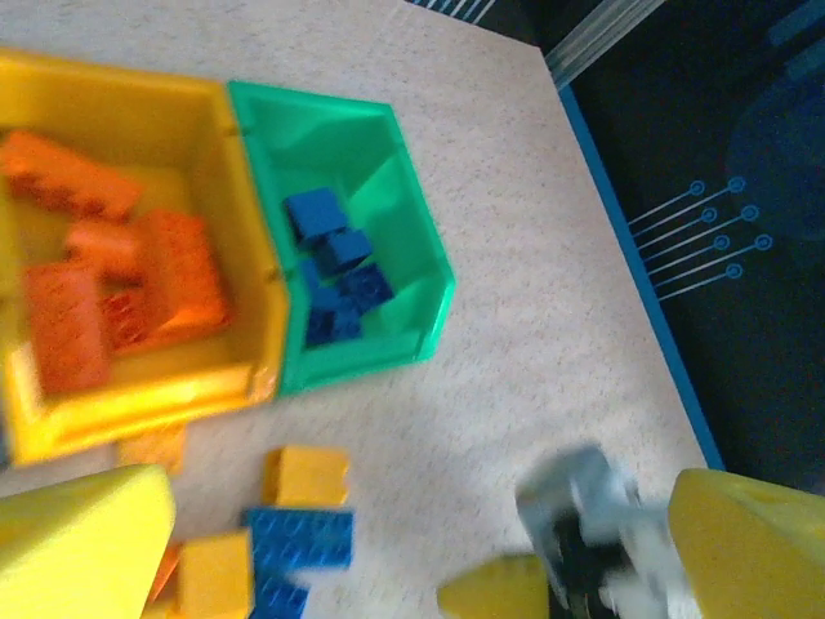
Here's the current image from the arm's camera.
> If you pan a magnifier upward starting at the photo's bottom edge, which of the orange brick seen at (47,173) or the blue brick seen at (290,538) does it pass over first?
The blue brick
> In the camera's view, would moving the gripper a little to the right bring it sideways nearer to the blue brick seen at (290,538)?
No
> From the camera's view, the space between the blue brick seen at (290,538) and the orange brick seen at (47,173) lies on which side of the blue brick seen at (290,538), left or right?
Left
